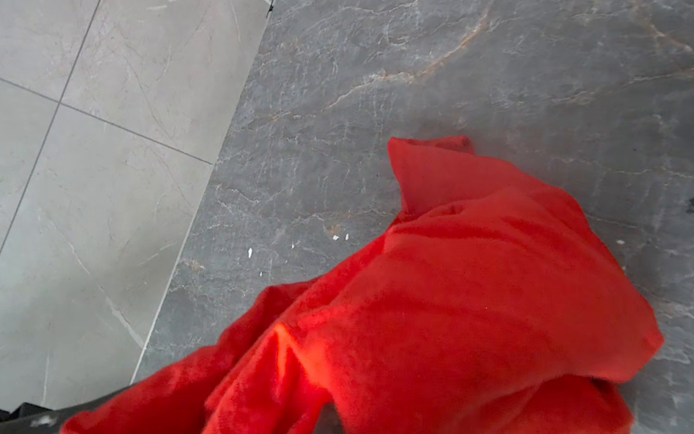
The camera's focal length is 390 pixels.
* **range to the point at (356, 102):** 399 millimeters
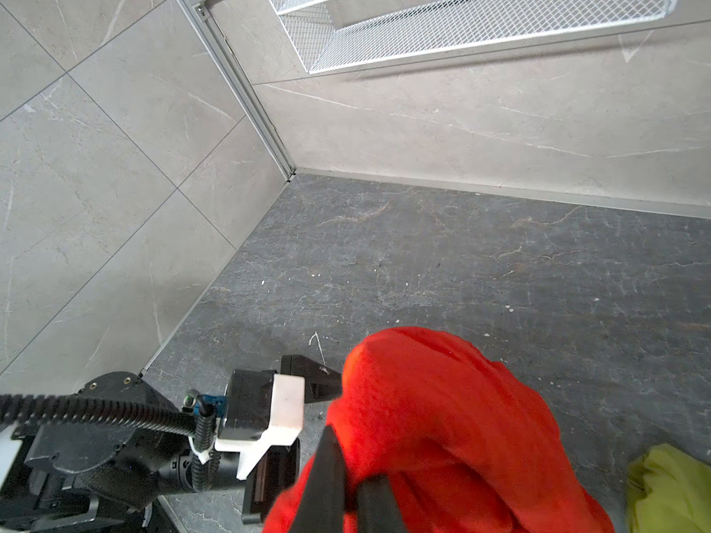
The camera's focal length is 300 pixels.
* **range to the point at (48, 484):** 223 millimeters
